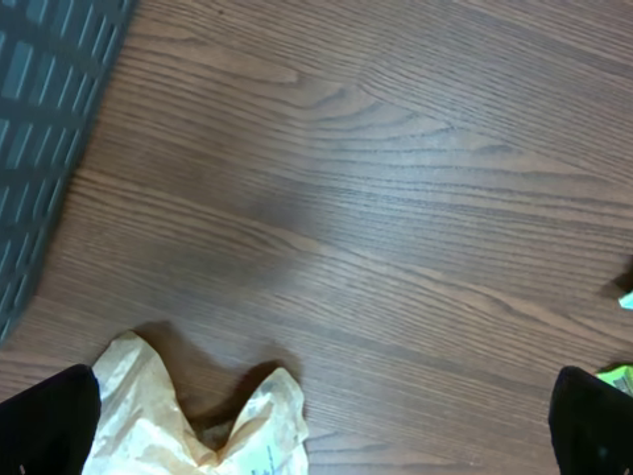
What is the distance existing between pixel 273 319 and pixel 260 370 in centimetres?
4.7

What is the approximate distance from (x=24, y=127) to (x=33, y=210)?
0.076 metres

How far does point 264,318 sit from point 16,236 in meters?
0.187

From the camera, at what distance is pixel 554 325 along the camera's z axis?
1.245 ft

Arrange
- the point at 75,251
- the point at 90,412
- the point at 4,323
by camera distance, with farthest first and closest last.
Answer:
the point at 75,251 → the point at 4,323 → the point at 90,412

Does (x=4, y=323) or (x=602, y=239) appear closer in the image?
(x=4, y=323)

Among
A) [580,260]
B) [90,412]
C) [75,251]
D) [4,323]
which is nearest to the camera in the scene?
[90,412]

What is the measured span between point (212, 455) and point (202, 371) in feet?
0.241

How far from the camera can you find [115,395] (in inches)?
13.00

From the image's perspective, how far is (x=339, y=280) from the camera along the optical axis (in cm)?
36.3

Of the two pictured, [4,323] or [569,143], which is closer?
[4,323]

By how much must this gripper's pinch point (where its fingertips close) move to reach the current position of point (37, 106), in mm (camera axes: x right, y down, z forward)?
(-146, -103, 129)

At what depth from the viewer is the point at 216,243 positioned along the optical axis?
0.354 m

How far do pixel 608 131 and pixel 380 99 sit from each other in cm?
19.7

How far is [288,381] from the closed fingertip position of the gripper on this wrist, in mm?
268

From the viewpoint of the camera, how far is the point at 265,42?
1.092ft

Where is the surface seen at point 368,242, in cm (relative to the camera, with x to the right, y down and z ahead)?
(4.4, 0.4, 36.0)

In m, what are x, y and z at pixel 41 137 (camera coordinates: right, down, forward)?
(-0.156, -0.057, 0.242)

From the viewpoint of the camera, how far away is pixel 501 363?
0.382 metres

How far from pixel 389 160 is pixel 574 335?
232 mm

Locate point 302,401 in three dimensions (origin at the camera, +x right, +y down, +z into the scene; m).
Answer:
(-0.011, 0.136, 0.355)

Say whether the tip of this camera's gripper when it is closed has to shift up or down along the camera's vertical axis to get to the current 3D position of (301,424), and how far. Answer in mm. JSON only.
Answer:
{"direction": "down", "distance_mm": 122}

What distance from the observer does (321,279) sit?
1.189 ft

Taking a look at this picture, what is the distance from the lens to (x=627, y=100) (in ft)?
1.160

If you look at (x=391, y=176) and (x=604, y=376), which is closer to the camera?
(x=391, y=176)

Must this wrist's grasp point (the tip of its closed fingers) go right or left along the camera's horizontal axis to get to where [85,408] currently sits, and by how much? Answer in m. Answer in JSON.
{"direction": "left", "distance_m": 0.046}

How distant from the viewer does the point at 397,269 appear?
0.365 metres
